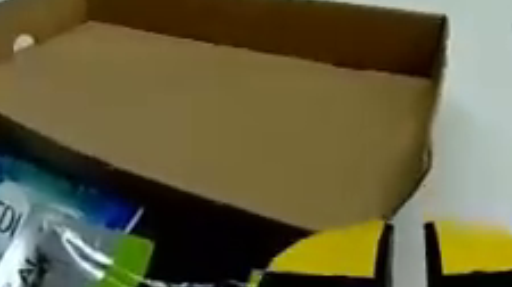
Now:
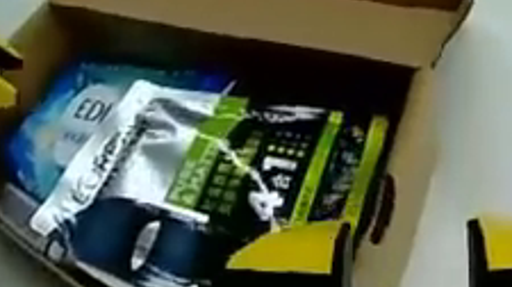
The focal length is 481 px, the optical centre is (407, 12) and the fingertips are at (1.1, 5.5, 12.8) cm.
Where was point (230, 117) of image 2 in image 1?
[137, 260]
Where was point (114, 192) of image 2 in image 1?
out of view
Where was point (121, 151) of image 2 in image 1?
out of view
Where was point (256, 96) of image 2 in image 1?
[161, 239]
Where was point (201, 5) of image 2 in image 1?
[124, 68]
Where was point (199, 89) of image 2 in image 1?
[102, 220]
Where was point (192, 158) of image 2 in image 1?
out of view
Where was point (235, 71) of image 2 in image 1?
[139, 199]
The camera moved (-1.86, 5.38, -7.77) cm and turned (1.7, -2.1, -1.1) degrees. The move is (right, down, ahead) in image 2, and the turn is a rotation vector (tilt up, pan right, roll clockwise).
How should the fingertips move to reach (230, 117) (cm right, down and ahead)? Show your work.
Same point in image 1: (137, 260)
Lens distortion: too large to triangulate
Depth by eye ≈ 23.4 cm
Right of the camera ≈ -9.2 cm
Down from the camera ≈ 5.5 cm
From the fingertips = (right, down, depth) − fingertips = (-9.2, 5.5, 23.4) − (1.1, 5.5, 12.8) = (-10.3, 0.0, 10.6) cm
Between the fingers? no
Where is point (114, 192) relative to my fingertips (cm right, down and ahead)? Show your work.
Same point in image 1: out of view, so can't triangulate
Depth by eye ≈ 19.1 cm
Right of the camera ≈ -14.3 cm
Down from the camera ≈ 8.8 cm
From the fingertips = (right, down, depth) − fingertips = (-14.3, 8.8, 19.1) − (1.1, 5.5, 12.8) = (-15.4, 3.3, 6.3) cm
Between the fingers? no
